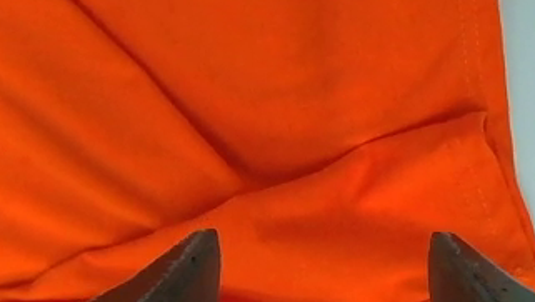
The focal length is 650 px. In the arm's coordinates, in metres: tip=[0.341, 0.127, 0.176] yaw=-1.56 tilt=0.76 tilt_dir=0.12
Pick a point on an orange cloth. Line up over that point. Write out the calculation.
Orange cloth: at (95, 39)
Spot straight below the gripper: (363, 162)
Error right in the image ≈ -0.121 m
Error up in the image ≈ 0.056 m
Image right, in the arm's axes = (cos(yaw), sin(yaw)) = (cos(-1.56), sin(-1.56)) = (0.011, -1.000)
Image up, in the arm's axes = (-sin(yaw), cos(yaw)) = (1.000, 0.011)
Move = error right × image right + error up × image up = -0.121 × (0.011, -1.000) + 0.056 × (1.000, 0.011) = (0.055, 0.122) m
Goal = tip + move = (0.341, 0.127) + (0.055, 0.122) = (0.396, 0.249) m
Length of the move = √(0.055² + 0.122²) = 0.134 m
Already lined up (within 0.02 m)? 0.134 ≥ 0.02, so no
